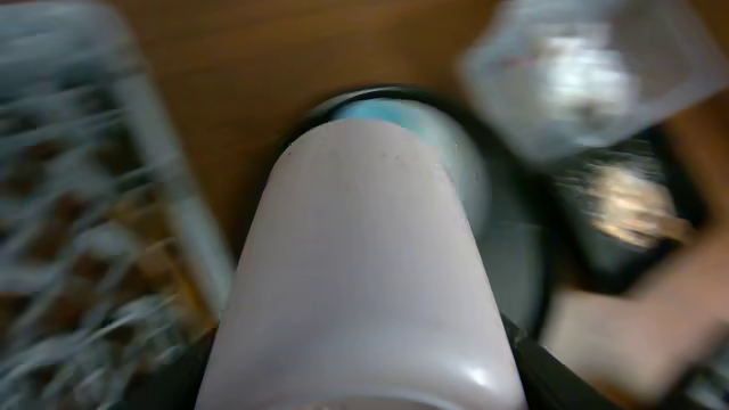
Q1. Point 83,48 — depth?
Options: 14.5 centimeters | 58.0 centimeters | 29.0 centimeters
A1. 29.0 centimeters

Q2. Distance of point 129,84 from camera < 50 centimeters?
Options: Yes | No
A2. Yes

Q3. Is the separation between point 404,334 and the camera under 3 centimeters?
Options: No | Yes
A3. No

Q4. From the camera's point of view, which is nearer: point 527,95 or point 163,230?
Options: point 163,230 | point 527,95
A4. point 163,230

Q5. Say whether point 264,55 is located less than 17 centimeters from the camera that shot this.
Options: Yes | No
A5. No

Q6. Estimate the real-world distance between point 404,334 and point 84,17.
Options: 71.5 centimeters | 33.1 centimeters
A6. 33.1 centimeters

Q7. Could you estimate how far point 84,17 is from the camera?
Options: 26.4 centimeters | 10.3 centimeters | 16.5 centimeters | 42.3 centimeters
A7. 26.4 centimeters

Q8. What's the straight distance from point 527,95 over to point 264,55?
Options: 49.9 centimeters | 80.5 centimeters | 30.9 centimeters
A8. 30.9 centimeters

